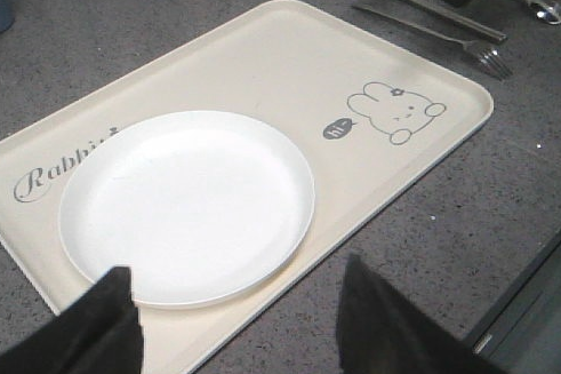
Looking at the round white plate, how wide is it? A rough figure will do. -> ~18 centimeters.
i need the depth for the round white plate
A rough figure will do. -> ~42 centimeters.
